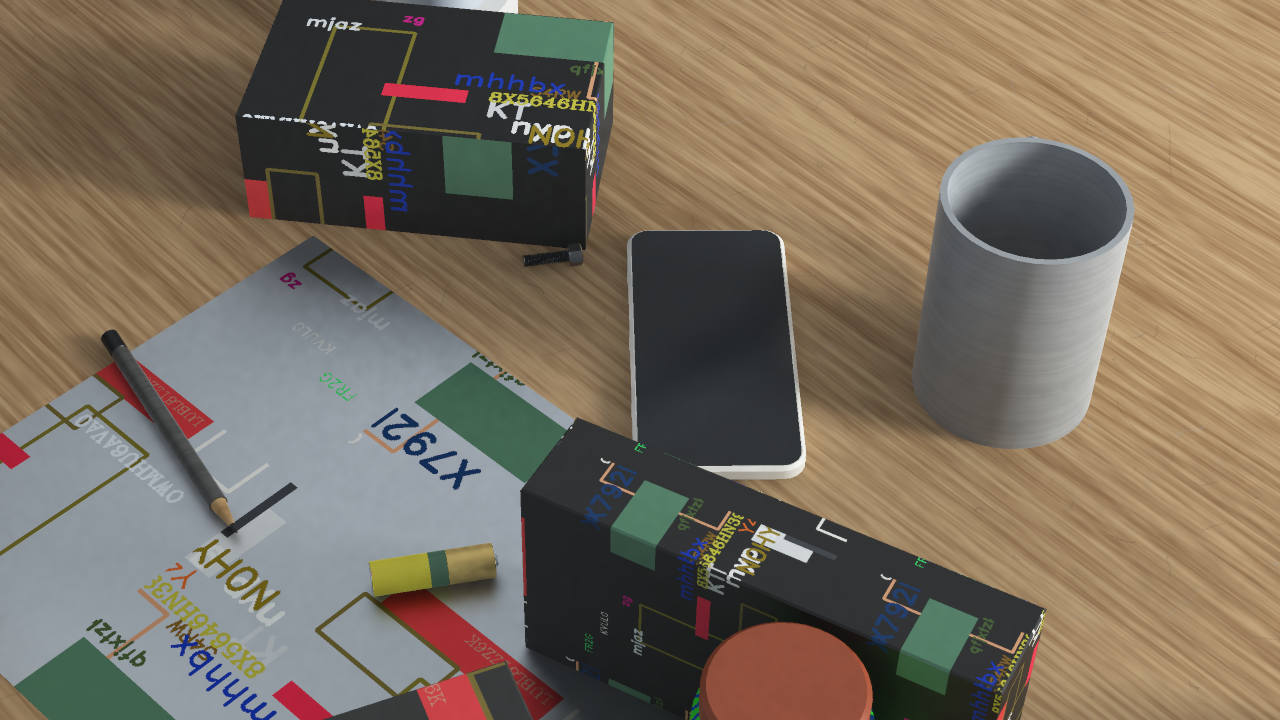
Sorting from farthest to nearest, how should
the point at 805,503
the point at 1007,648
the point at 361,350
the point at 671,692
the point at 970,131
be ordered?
the point at 970,131
the point at 361,350
the point at 805,503
the point at 671,692
the point at 1007,648

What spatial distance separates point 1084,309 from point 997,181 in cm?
7.6

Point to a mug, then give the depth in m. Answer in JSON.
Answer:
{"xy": [1014, 311], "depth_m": 0.880}

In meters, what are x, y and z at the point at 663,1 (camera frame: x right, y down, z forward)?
(0.013, -0.192, 1.161)

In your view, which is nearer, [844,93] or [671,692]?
[671,692]

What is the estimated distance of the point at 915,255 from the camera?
1023 mm

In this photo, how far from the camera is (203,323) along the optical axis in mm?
982

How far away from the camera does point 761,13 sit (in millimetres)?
1155

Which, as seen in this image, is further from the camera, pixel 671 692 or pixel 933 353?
pixel 933 353

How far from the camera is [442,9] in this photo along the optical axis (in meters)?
1.048

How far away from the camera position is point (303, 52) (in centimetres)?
102.2

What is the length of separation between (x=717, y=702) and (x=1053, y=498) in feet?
0.822

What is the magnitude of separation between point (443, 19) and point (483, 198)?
9.8 cm

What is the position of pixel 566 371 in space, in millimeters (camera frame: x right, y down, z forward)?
(-33, 5, 965)

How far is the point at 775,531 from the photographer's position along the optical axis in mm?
778

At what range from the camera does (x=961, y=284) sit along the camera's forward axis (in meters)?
0.887

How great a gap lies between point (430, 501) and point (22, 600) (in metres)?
0.168

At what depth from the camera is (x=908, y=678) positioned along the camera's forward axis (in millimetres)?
749
